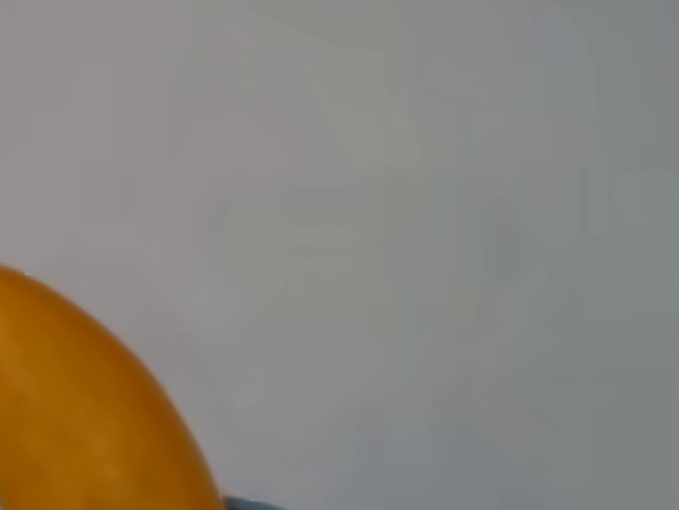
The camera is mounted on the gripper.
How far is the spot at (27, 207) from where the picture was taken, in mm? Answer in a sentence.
Looking through the camera, the spot at (27, 207) is about 357 mm away.

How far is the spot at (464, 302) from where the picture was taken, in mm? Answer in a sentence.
Looking through the camera, the spot at (464, 302) is about 313 mm away.

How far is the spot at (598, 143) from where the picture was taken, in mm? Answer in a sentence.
Looking through the camera, the spot at (598, 143) is about 341 mm away.

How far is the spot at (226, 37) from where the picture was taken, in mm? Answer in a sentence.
Looking through the camera, the spot at (226, 37) is about 394 mm away.

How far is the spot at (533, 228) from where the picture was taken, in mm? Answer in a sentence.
Looking through the camera, the spot at (533, 228) is about 326 mm away.

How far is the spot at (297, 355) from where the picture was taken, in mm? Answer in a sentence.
Looking through the camera, the spot at (297, 355) is about 309 mm away.

